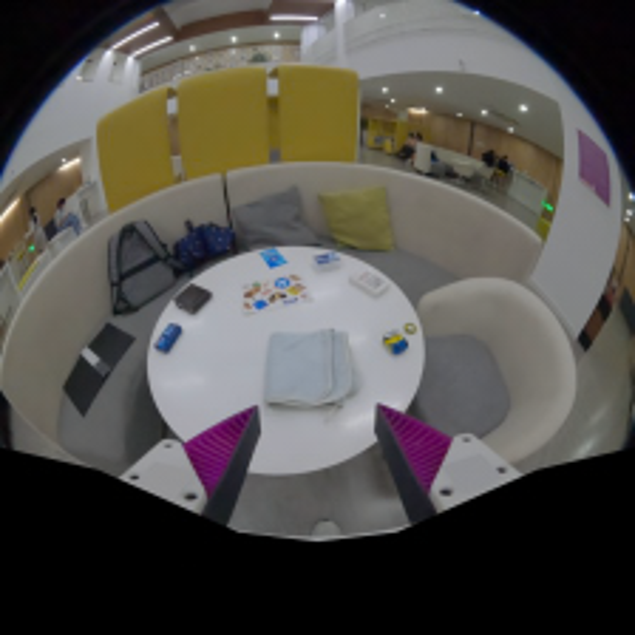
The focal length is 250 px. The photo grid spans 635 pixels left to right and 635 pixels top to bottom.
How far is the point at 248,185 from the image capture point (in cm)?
134.2

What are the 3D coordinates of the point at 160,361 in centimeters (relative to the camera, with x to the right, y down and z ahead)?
(-45.1, 12.8, 59.7)

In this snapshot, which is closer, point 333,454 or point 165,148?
point 333,454

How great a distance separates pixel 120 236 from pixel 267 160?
1.040m

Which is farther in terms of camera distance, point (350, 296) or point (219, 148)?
point (219, 148)

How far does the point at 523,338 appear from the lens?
706mm

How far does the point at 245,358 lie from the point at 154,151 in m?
1.435

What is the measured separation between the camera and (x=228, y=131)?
3.685ft

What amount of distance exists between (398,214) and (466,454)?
1547mm

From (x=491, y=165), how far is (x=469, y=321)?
8.702 m

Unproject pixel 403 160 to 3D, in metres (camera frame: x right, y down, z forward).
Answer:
(2.848, -5.182, 6.654)

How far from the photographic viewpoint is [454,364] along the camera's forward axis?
83.3 cm

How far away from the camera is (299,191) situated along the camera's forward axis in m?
1.417

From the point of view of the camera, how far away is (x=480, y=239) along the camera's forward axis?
3.644 ft

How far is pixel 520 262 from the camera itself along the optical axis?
954 millimetres

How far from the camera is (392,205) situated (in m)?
1.387

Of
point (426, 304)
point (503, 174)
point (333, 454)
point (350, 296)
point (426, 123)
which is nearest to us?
point (333, 454)

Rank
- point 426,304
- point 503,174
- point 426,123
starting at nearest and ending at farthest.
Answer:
1. point 426,304
2. point 503,174
3. point 426,123

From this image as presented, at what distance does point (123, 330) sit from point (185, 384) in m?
0.789

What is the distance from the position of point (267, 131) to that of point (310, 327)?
1.353 metres

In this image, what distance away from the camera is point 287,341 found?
64.3 centimetres

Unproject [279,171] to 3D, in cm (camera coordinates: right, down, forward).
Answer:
(-23.8, -89.3, 132.8)

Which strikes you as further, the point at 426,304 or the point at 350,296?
the point at 426,304
